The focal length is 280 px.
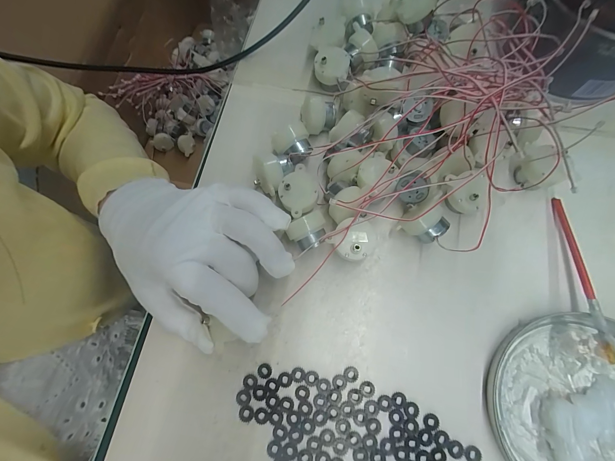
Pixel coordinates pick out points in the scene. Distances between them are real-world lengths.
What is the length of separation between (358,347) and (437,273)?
0.088m

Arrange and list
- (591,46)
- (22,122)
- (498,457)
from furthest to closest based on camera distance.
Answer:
(22,122)
(591,46)
(498,457)

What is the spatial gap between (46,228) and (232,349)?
0.164 meters

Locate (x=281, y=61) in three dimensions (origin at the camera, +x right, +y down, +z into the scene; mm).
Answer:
(-28, -178, 292)

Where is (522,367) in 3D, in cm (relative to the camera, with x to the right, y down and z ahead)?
(15.7, 10.0, 20.2)

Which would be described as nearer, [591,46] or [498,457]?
[498,457]

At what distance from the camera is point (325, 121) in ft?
0.796

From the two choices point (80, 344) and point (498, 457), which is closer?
point (498, 457)

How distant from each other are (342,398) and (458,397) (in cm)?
8.2

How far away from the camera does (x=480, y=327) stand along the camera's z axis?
211 mm

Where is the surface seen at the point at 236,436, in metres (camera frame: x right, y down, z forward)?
(-0.050, 0.145, 0.196)

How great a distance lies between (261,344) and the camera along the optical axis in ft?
0.700

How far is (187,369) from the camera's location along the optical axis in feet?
0.684

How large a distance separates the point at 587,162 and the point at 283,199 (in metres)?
0.264

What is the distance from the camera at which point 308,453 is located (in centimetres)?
19.2

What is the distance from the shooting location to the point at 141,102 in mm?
463

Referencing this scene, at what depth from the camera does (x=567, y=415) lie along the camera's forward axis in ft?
0.607

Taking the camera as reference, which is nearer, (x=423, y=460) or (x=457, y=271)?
(x=423, y=460)

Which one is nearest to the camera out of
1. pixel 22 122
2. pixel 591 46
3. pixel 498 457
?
pixel 498 457

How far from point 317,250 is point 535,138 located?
8.19 inches

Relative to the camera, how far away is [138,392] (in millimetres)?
207

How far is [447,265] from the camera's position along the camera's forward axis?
22.7 centimetres

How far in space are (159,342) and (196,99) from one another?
1.418 feet
